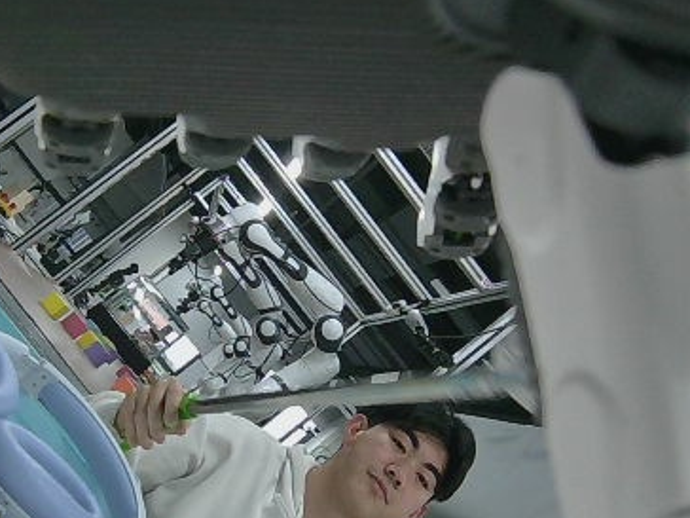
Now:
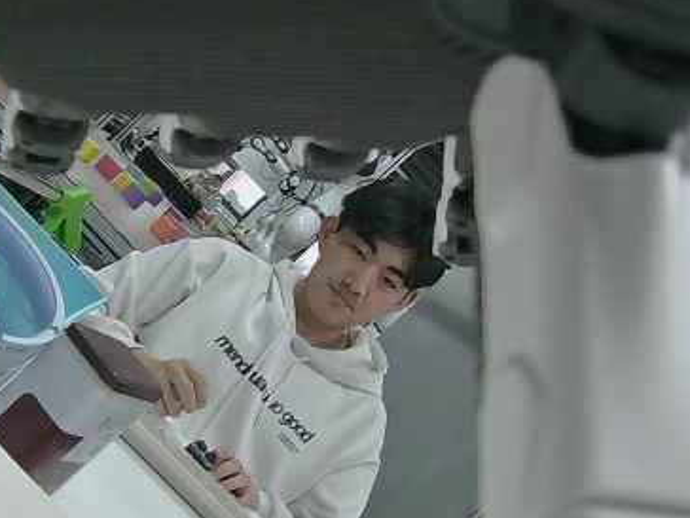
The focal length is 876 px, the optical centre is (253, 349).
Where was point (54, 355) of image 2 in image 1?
out of view
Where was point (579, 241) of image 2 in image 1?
moved
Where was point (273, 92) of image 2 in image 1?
on the gripper
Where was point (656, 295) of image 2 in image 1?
moved
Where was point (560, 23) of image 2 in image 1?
on the gripper
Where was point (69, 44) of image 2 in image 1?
on the gripper
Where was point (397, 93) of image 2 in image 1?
on the gripper
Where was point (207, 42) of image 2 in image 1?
on the gripper
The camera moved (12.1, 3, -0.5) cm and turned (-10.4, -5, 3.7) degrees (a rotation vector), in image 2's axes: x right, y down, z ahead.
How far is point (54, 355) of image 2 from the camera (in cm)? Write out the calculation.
In image 1: out of view, so can't triangulate
Depth by eye ≈ 59.1 cm
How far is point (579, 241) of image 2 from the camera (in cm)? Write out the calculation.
In image 1: it moved, so can't triangulate
Depth by eye ≈ 7.1 cm
